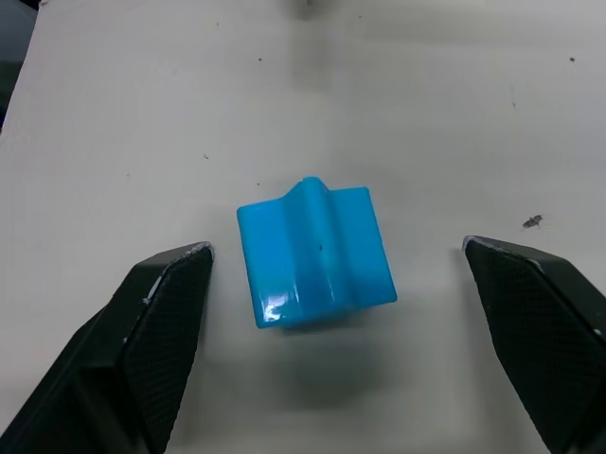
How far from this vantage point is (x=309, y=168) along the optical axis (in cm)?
11.3

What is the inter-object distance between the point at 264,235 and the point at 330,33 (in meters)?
0.090

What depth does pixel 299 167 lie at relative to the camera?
0.369 feet

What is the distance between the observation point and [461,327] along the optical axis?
0.099 m

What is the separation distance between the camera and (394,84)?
0.420ft

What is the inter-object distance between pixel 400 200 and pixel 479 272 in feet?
0.100

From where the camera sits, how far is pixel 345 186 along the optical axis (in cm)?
11.1

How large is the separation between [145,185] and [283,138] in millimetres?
43

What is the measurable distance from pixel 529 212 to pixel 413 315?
5.3cm

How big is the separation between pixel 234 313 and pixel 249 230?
0.081ft

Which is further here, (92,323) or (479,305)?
(479,305)

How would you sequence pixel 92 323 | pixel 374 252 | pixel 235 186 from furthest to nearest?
1. pixel 235 186
2. pixel 374 252
3. pixel 92 323

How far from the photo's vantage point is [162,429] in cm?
6.9

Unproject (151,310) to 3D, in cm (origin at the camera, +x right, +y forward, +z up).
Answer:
(-2.7, 6.5, -1.5)

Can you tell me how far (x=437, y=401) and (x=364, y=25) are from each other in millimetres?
128

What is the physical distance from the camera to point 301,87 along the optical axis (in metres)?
0.124

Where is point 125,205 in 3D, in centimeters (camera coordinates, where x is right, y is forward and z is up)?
(-5.0, 10.3, 0.5)

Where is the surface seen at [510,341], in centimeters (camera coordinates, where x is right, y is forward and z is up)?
(4.6, 8.0, -2.6)

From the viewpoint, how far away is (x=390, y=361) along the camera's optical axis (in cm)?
9.4

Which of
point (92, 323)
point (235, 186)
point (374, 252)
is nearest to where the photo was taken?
point (92, 323)

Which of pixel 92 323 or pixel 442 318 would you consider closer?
pixel 92 323

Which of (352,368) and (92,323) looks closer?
(92,323)

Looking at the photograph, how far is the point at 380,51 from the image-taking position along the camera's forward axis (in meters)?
0.133
